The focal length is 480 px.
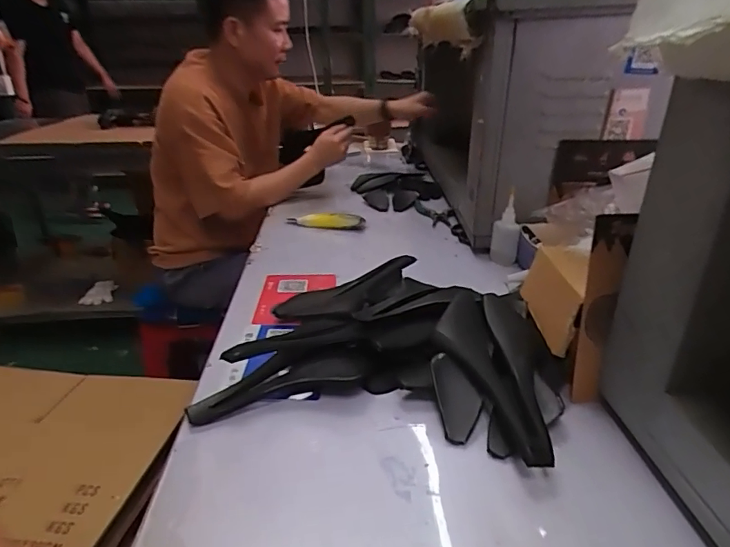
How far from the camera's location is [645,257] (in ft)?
1.485

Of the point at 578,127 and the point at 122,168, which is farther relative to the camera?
the point at 122,168

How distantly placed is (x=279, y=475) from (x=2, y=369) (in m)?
1.021

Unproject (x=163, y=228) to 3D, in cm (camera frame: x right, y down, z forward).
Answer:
(-53.1, -12.0, 127.1)

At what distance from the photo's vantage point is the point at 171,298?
1.328m

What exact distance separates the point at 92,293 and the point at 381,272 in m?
1.853

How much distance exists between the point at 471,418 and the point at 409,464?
8.3cm

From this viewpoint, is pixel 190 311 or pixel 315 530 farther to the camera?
pixel 190 311

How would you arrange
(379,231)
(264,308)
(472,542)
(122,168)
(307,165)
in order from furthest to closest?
(122,168) → (307,165) → (379,231) → (264,308) → (472,542)

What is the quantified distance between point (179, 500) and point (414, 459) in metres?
0.221

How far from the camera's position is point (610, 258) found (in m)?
0.494

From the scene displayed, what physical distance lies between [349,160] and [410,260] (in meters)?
0.925

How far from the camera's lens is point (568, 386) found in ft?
1.827

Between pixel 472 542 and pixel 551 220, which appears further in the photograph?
pixel 551 220

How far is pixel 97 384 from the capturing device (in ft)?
3.584

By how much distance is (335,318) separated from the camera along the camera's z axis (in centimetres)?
63.2

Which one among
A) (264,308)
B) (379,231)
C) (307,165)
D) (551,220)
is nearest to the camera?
(264,308)

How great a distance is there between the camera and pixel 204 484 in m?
0.452

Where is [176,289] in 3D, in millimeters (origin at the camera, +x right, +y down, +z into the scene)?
(-515, 45, 1317)

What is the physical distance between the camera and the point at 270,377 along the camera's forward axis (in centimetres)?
54.9

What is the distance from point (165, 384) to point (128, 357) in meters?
1.080

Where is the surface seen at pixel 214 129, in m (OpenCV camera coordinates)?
(-0.344, -0.328, 1.102)

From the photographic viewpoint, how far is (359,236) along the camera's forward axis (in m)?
1.011
